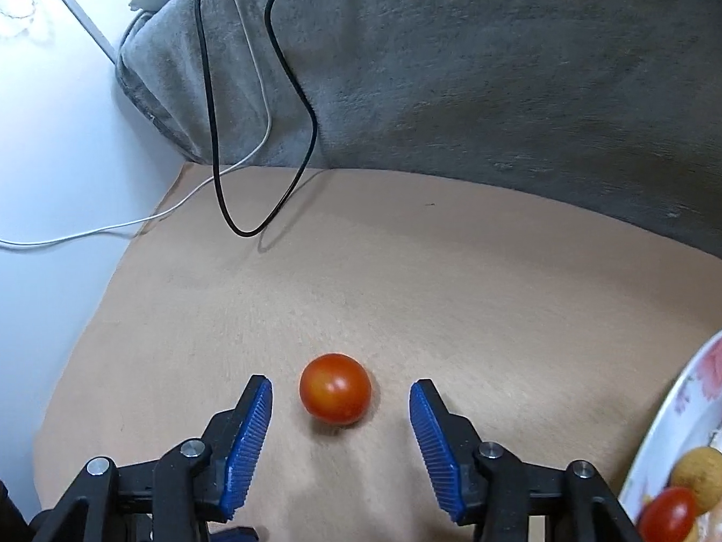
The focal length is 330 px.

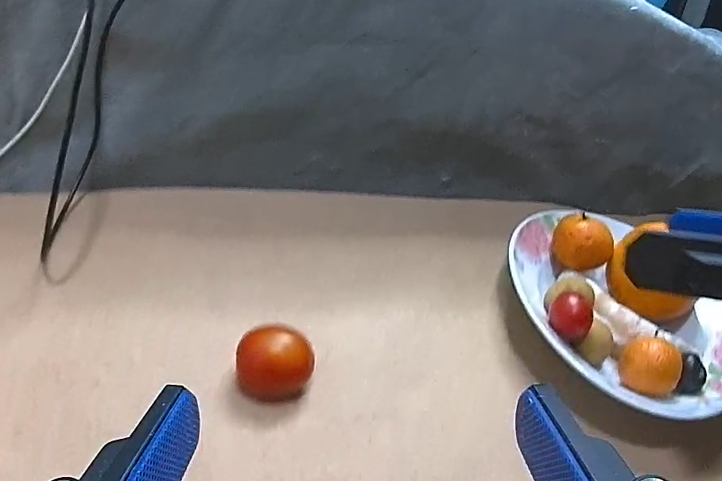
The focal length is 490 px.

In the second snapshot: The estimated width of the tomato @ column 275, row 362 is 3.3cm.
